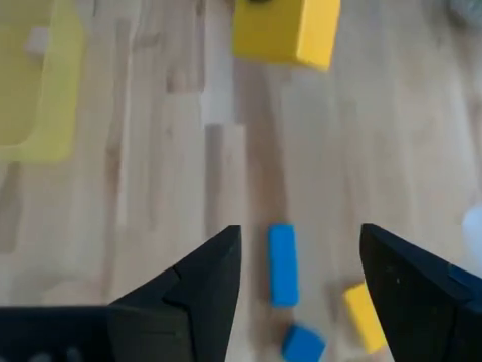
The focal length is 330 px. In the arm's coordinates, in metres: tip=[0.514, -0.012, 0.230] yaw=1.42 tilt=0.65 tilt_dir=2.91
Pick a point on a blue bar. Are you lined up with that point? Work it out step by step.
Blue bar: at (283, 263)
Spot straight below the gripper: (271, 264)
Gap right in the picture ≈ 0.011 m
Gap up in the picture ≈ 0.001 m
Picture right, in the arm's axes = (cos(yaw), sin(yaw)) = (cos(1.42), sin(1.42)) = (0.150, 0.989)
Picture up, in the arm's axes = (-sin(yaw), cos(yaw)) = (-0.989, 0.150)
Move = gap right × picture right + gap up × picture up = 0.011 × (0.150, 0.989) + 0.001 × (-0.989, 0.150) = (0.001, 0.011) m
New position = tip + move = (0.514, -0.012) + (0.001, 0.011) = (0.515, -0.001) m
Length of the move = √(0.001² + 0.011²) = 0.011 m
Lined up (within 0.02 m)? 0.011 < 0.02, so yes
